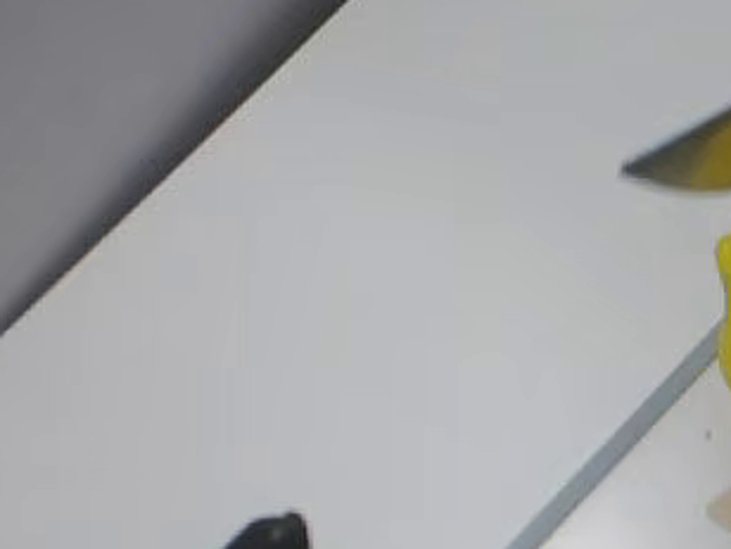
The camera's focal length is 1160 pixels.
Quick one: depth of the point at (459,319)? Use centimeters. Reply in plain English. From the lens, the point at (459,319) is about 41.7 cm away.
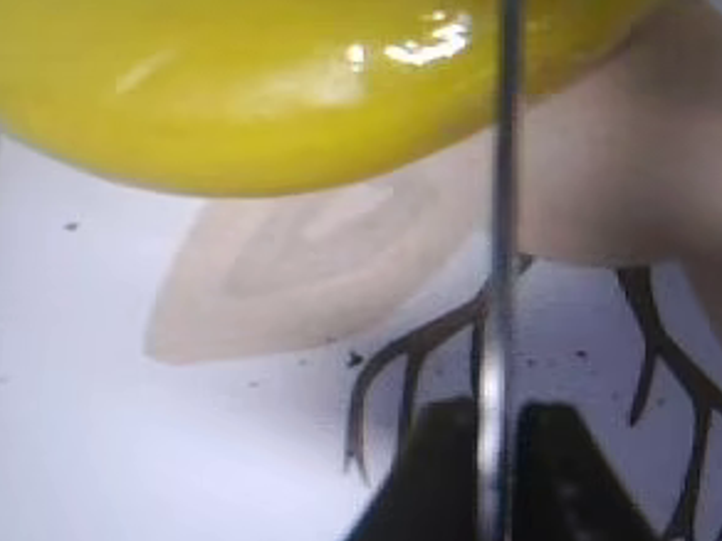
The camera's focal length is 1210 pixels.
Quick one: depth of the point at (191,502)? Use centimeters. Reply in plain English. From the lens, the point at (191,502) is about 20.9 cm away.
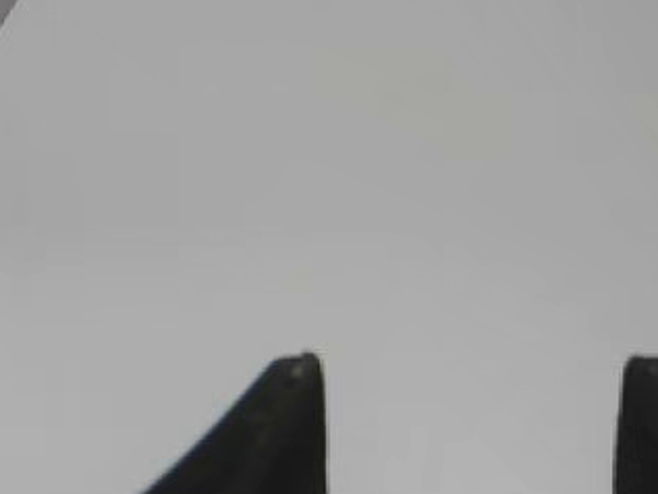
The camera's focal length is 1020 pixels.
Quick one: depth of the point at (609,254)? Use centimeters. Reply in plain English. From the lens, the point at (609,254) is about 40.2 cm away.
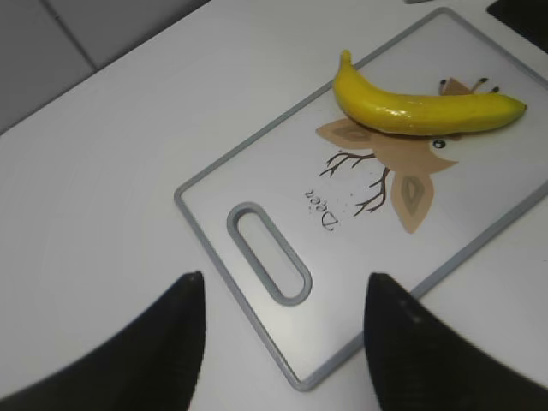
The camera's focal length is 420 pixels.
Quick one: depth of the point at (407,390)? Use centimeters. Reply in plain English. From the lens, the point at (407,390) is about 8.6 cm away.
